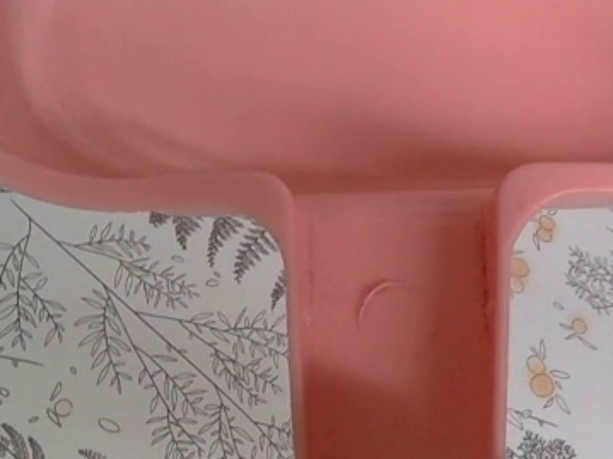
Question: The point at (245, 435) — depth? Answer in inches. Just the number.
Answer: 9.9

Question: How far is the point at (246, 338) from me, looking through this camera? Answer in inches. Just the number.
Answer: 10.6

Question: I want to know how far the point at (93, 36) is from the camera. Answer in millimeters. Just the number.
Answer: 118

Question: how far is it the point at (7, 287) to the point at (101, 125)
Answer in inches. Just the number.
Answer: 6.5

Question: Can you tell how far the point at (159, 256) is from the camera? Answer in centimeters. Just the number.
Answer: 27.9

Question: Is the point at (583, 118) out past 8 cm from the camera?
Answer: yes

